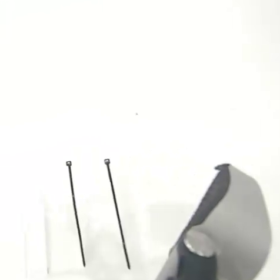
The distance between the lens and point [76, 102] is 12.4 inches.
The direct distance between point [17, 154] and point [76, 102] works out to 3.7 inches.
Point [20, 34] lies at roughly 14.9 inches from the camera.
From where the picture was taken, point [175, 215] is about 9.8 inches away.
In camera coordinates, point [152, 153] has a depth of 10.9 inches.
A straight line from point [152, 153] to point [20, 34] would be 10.8 inches long.
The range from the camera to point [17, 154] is 11.6 inches.
